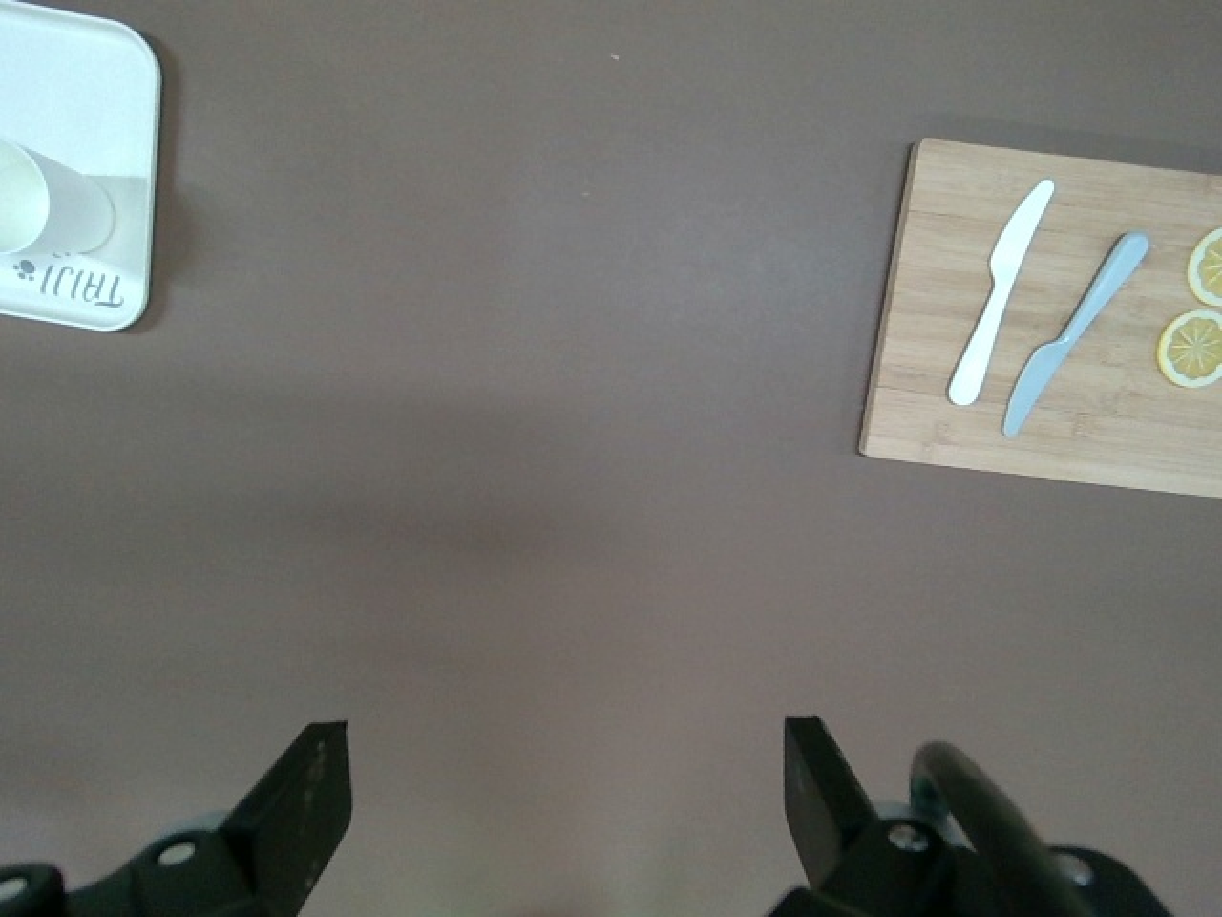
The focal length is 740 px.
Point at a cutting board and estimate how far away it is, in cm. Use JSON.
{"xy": [1110, 421], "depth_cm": 58.1}
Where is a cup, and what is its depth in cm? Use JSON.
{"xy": [52, 209], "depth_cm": 47.8}
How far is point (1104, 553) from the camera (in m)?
0.61
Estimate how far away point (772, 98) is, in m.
0.55
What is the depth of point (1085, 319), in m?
0.56
